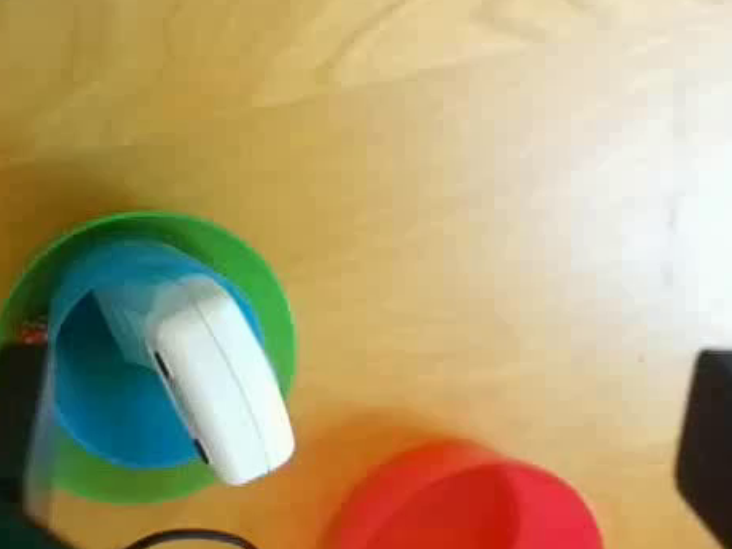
> In the actual world, the point at (421, 457) is how far from the point at (240, 476), in cm?
About 18.8cm
> Say whether the point at (453, 229) is located less than 70cm from the camera that shot this. Return a boolean.
True
> Which one is farther, camera-wise: the point at (32, 407) or the point at (291, 350)?
The point at (291, 350)
> What's the depth to the point at (421, 457), in cm?
About 53.9cm
> How far off is the point at (240, 476) from whoever took this picture, in cm?
About 36.2cm
